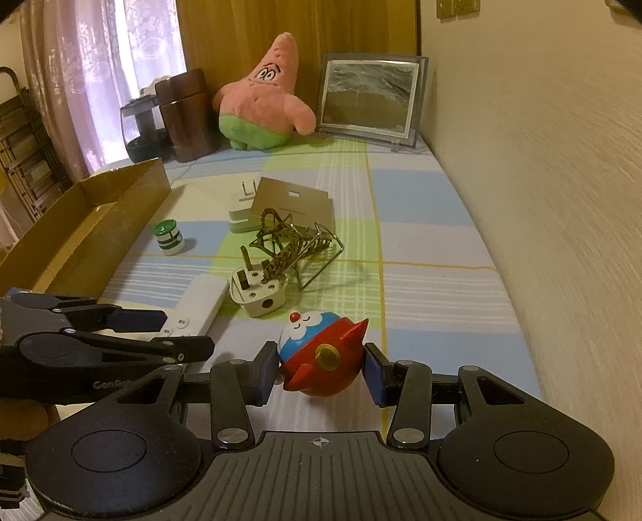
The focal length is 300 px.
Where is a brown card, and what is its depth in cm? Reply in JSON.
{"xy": [308, 205], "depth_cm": 33.7}
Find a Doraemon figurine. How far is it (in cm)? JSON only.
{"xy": [319, 344], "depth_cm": 12.1}
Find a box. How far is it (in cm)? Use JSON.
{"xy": [76, 263], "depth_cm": 24.3}
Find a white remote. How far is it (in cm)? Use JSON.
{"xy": [197, 308], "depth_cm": 23.1}
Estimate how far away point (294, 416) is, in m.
0.18
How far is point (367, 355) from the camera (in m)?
0.12
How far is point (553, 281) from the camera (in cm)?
16.9
